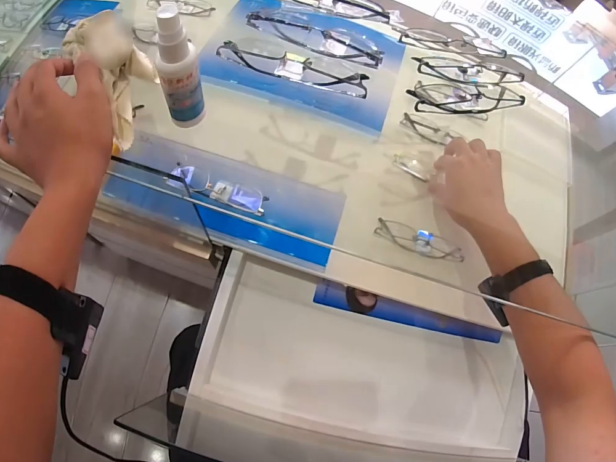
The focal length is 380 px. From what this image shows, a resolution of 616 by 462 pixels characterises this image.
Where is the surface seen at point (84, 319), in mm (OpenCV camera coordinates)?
(-183, 68, 262)

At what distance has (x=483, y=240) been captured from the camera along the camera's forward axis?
417mm

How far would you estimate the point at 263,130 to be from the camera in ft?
1.765

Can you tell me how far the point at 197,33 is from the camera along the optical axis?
0.574 meters

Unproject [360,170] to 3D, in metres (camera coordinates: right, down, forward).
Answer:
(0.075, -0.089, 0.543)

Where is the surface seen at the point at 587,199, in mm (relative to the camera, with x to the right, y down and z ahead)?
(1479, -184, 1611)

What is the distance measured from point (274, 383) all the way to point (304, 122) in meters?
0.378

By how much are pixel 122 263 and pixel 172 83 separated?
1.018 metres

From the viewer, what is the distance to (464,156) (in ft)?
1.525

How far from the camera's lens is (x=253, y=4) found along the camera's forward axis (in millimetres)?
583

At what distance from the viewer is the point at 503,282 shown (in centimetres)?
44.6

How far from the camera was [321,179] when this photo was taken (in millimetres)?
529

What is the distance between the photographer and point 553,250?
1.788ft

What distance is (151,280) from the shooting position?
1.102 m
